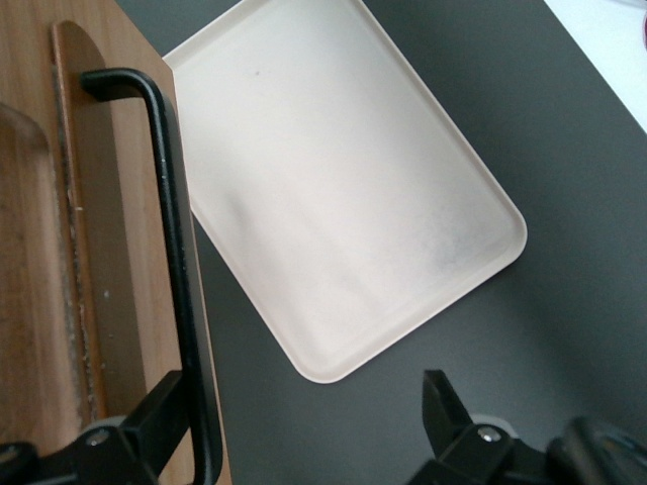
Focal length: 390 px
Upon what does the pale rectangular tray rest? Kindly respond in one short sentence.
The tray rests on a dark grey surface.
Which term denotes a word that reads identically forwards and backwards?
A palindrome
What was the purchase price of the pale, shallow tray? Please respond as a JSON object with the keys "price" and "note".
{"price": null, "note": "The price cannot be determined from the photo."}
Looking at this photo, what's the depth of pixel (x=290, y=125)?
40.2 centimeters
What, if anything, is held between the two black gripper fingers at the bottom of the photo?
Nothing visible
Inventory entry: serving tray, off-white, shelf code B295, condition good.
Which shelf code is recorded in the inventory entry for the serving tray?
B295
